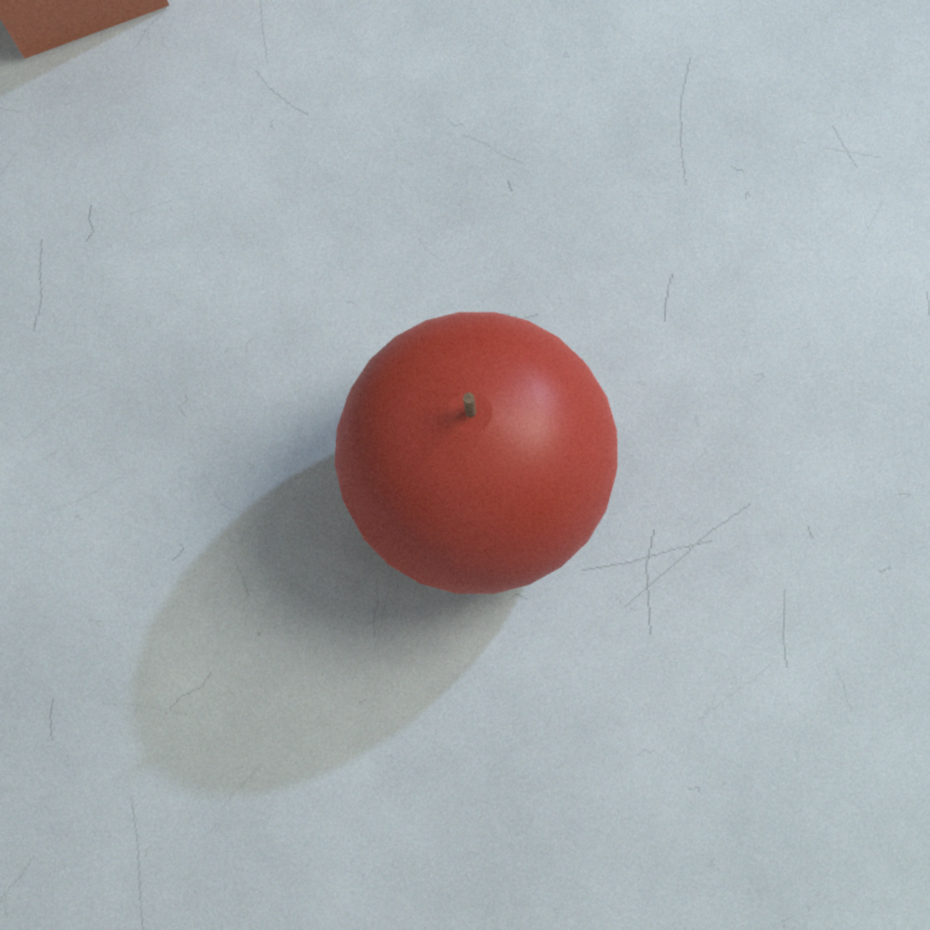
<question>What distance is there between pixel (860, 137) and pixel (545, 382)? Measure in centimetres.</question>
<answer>15 cm</answer>
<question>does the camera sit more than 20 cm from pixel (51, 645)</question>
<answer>yes</answer>
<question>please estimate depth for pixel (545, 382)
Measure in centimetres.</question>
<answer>34 cm</answer>
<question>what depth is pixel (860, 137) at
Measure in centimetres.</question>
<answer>42 cm</answer>
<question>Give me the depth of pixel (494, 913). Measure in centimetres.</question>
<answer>37 cm</answer>
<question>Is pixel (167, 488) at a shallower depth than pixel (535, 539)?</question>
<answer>no</answer>
